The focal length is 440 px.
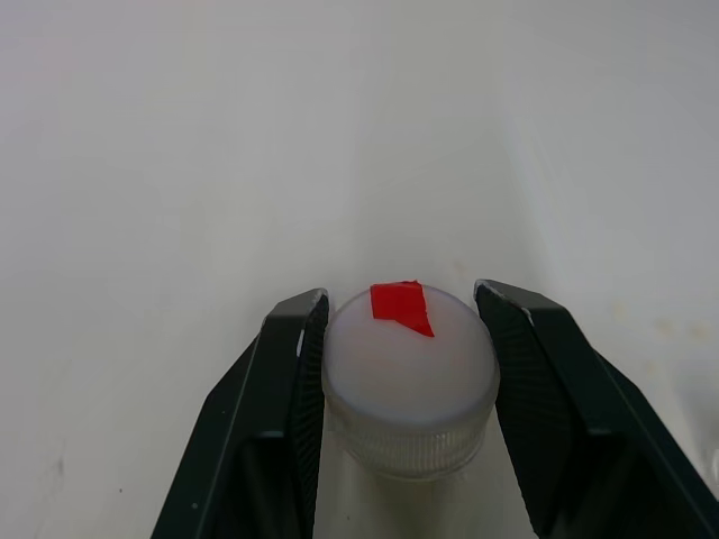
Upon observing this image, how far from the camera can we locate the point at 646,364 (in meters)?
0.107

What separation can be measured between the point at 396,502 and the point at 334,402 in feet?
0.092

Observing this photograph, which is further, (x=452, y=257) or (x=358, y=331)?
(x=452, y=257)

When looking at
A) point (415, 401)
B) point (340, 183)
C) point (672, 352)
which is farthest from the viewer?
point (340, 183)

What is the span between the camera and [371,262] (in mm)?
123

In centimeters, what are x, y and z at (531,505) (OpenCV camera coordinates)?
(2.8, 3.9, 7.0)

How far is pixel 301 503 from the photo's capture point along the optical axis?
0.064m

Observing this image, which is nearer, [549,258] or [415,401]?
[415,401]

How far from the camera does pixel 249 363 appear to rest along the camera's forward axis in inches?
2.63

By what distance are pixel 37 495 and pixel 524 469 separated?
0.321ft

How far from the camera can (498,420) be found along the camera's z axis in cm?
9.3

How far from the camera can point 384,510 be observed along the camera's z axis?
0.288 feet

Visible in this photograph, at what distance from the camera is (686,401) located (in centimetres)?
10.2

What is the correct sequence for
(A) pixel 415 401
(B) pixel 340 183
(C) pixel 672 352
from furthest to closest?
(B) pixel 340 183 → (C) pixel 672 352 → (A) pixel 415 401

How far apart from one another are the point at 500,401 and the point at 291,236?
7.3 centimetres

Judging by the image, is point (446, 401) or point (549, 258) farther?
point (549, 258)

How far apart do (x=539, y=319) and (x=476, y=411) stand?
19 millimetres

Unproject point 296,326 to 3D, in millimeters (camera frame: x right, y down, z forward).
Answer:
(-10, 10, 72)

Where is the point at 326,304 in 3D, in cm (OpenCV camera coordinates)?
(-0.7, 0.8, 9.3)

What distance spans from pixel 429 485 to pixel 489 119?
0.401 feet

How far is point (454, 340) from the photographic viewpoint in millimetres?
83

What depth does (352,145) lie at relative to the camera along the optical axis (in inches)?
5.82
